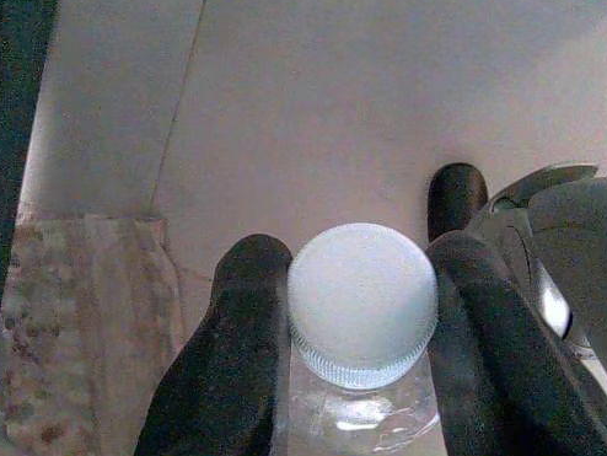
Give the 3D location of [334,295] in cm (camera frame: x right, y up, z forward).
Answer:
(0.6, -1.2, 8.6)

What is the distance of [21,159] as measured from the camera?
2.164 feet

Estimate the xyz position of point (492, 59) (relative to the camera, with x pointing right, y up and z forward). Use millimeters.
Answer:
(214, 191, 553)

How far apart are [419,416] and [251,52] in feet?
1.84

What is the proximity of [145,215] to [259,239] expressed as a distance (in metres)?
0.60

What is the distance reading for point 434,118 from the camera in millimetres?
576

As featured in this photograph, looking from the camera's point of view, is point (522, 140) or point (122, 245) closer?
point (522, 140)

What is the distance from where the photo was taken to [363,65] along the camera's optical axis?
583mm

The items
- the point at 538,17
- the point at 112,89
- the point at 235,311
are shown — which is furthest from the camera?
the point at 112,89

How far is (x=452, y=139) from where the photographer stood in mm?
575

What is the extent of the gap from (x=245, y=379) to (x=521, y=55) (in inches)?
23.08

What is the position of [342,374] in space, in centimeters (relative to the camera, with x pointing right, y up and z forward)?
(0.7, -2.6, 8.6)

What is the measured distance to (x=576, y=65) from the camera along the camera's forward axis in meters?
0.54

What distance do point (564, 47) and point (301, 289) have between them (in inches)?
22.67

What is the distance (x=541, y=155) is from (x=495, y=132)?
0.192ft

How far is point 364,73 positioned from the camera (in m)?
0.58

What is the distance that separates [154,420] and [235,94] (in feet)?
1.93

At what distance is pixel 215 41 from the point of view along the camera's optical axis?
1.990 ft

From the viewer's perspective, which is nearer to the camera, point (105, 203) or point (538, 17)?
point (538, 17)

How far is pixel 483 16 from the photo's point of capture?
548 mm

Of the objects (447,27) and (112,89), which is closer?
(447,27)

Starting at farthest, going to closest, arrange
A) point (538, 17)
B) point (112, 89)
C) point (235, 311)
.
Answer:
point (112, 89) → point (538, 17) → point (235, 311)

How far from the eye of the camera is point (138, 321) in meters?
0.68
